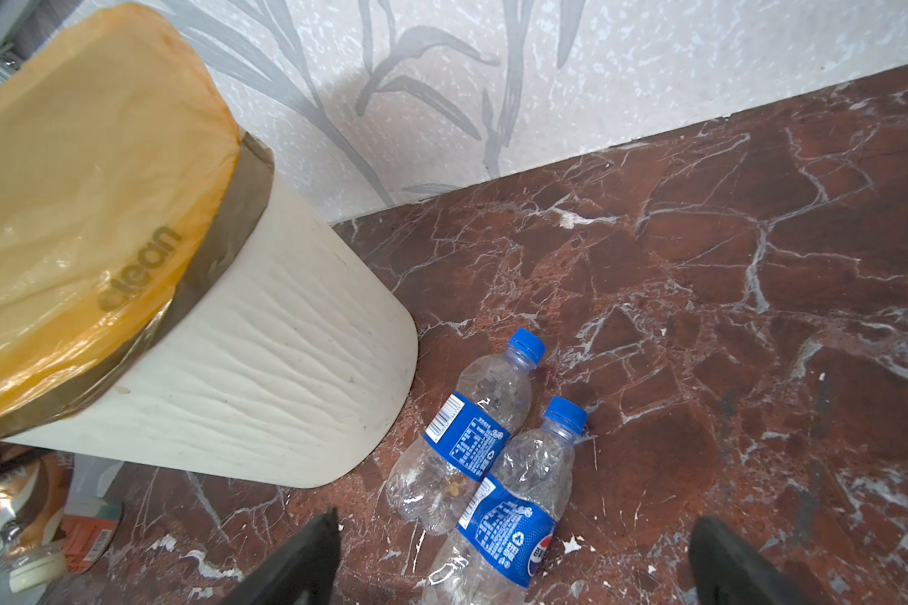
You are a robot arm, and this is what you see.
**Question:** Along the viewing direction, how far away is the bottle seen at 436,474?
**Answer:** The depth is 10.4 inches.

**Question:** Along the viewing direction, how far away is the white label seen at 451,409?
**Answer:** The depth is 11.1 inches.

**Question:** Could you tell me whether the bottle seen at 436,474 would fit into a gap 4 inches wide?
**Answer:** Yes.

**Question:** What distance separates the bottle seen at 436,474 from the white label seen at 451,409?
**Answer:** roughly 1.7 inches

